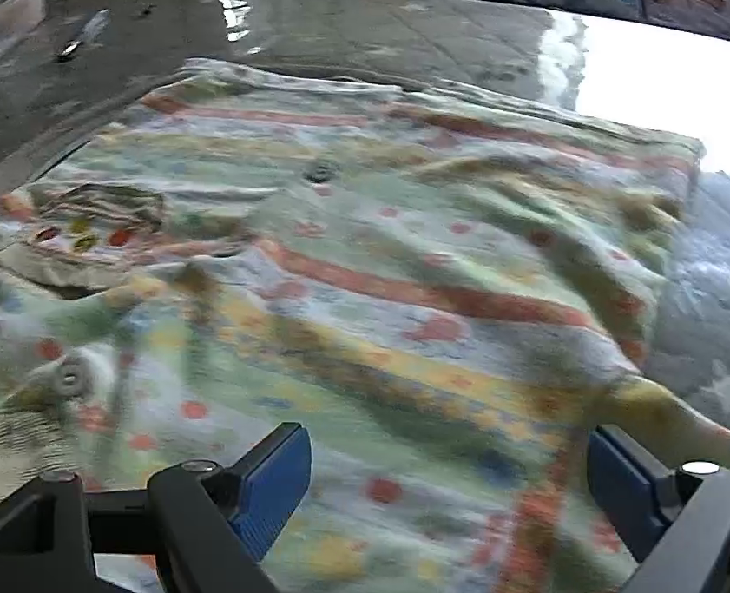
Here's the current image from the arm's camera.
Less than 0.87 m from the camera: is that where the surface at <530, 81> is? yes
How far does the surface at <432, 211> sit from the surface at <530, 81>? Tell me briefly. Estimated: 0.161 m.
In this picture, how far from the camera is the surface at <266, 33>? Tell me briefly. 0.490 m or so.
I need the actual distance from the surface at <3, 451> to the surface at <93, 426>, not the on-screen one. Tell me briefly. Close to 0.034 m.
